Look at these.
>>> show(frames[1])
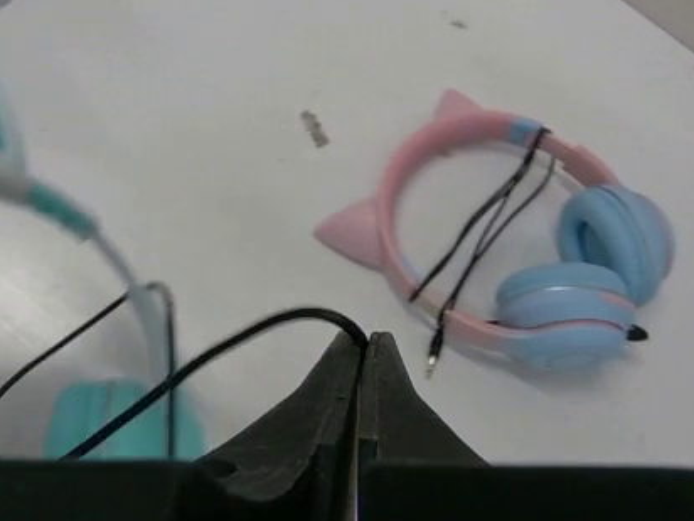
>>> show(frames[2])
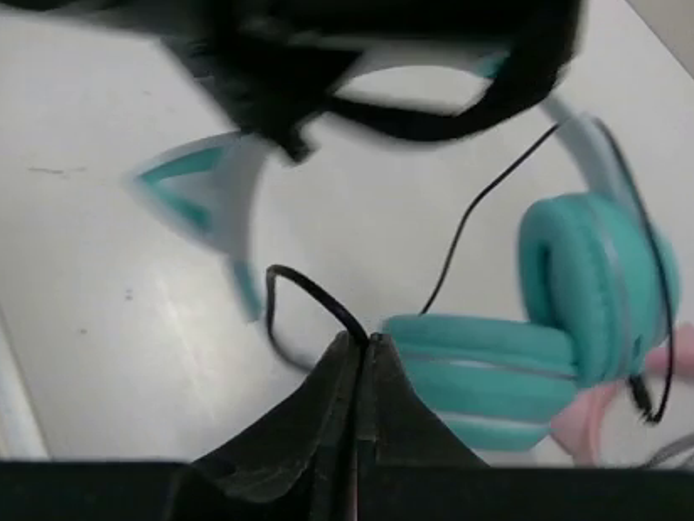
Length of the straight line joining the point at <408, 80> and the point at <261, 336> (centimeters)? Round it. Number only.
29
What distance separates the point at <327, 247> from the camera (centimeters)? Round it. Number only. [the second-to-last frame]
45
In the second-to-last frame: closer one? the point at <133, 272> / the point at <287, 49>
point at <133, 272>
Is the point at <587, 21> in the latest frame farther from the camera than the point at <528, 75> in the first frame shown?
Yes.
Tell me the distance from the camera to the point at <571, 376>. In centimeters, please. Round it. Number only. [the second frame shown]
27
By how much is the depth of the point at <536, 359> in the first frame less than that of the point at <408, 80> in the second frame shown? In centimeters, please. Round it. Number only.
22
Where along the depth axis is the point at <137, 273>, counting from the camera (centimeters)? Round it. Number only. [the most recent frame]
50
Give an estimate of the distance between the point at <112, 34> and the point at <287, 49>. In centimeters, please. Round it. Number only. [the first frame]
12
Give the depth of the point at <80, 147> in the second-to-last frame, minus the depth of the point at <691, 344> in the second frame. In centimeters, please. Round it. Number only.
-8
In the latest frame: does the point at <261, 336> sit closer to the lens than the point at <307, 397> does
No.
